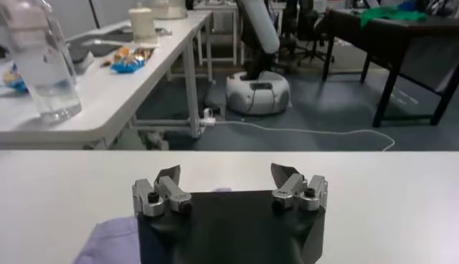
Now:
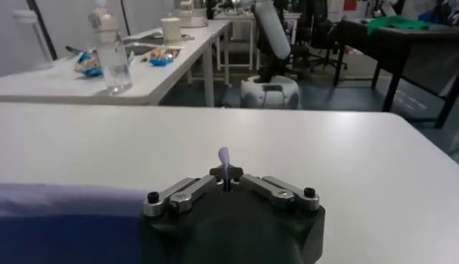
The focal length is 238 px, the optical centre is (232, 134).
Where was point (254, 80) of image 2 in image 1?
[240, 77]
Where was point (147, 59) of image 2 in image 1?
[110, 63]
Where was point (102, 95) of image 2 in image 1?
[30, 128]
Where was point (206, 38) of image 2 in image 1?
[185, 33]
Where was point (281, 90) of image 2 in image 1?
[271, 88]
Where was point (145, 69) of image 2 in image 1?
[106, 79]
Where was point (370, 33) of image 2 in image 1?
[364, 25]
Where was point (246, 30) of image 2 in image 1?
[228, 21]
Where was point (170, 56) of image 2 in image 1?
[140, 58]
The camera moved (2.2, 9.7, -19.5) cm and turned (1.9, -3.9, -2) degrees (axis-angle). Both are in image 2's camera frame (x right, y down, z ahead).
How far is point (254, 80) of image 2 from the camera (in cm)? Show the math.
Same point in image 1: (240, 77)
Lens distortion: small
With the camera's turn undone = (240, 77) rotated by (-1.9, 3.9, 2) degrees = (258, 86)
Disparity in y = 86 - 80 = 6 px, too small to triangulate
Depth ≈ 234.4 cm
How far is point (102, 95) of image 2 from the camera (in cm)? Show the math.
Same point in image 1: (30, 128)
Lens distortion: small
With the camera's turn undone = (30, 128) rotated by (-1.9, 3.9, 2) degrees = (57, 130)
Disparity in x = 57 - 102 = -45 px
Pixels from centre = 57 - 232 = -175 px
Depth = (focal length · move right - pixels from centre · move ahead) / disparity = (238 · 2.2 - (-175) · (-19.5)) / (-45) = (523.6 - 3412.5) / (-45) = -2888.9 / (-45) = 64.2 cm
